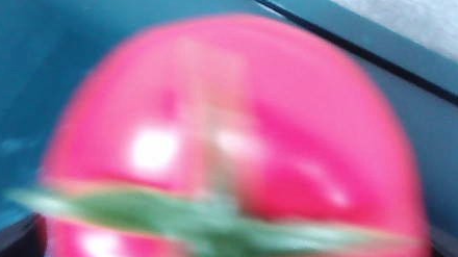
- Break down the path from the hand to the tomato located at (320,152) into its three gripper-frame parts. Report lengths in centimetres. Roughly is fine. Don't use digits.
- right: two centimetres, up: four centimetres and back: four centimetres
